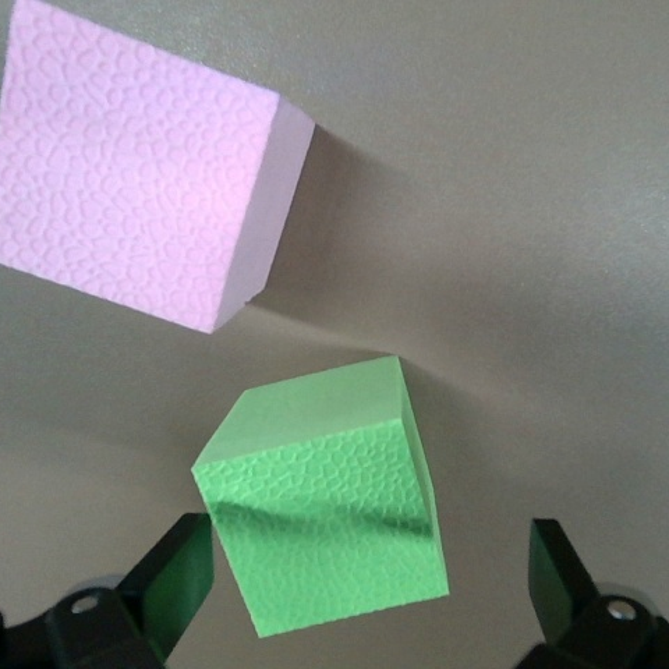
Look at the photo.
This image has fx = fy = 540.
Prompt: With respect to the gripper, is the pink block at (x=142, y=174) located on the left or on the right?
Response: Left

Prompt: How far above or below the gripper's pointing line is the green block at (x=312, y=474) in the wrist camera image?
Response: 2.7 centimetres up

Prompt: what is distance of the green block at (x=312, y=474) to the camera
Response: Around 14.8 centimetres

Prompt: Is moving up or moving down in the wrist cam view what aims the gripper at the pink block at (x=142, y=174)?
Response: Up

Prompt: In this wrist-cam shot, is the green block at (x=312, y=474) on the left or the right side of the fingers?
Response: Left

